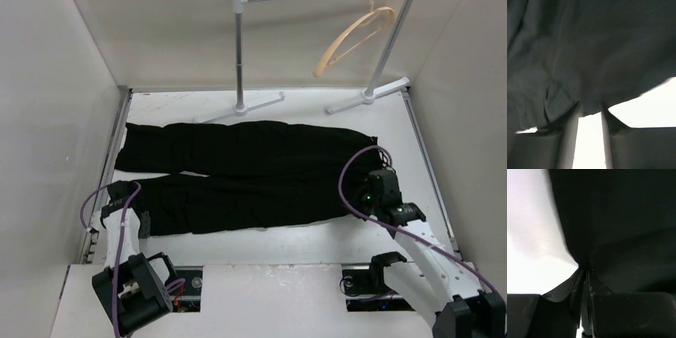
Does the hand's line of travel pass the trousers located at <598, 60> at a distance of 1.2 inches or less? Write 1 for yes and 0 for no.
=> 1
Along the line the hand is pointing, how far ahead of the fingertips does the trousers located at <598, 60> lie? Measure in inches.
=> 2.3 inches.
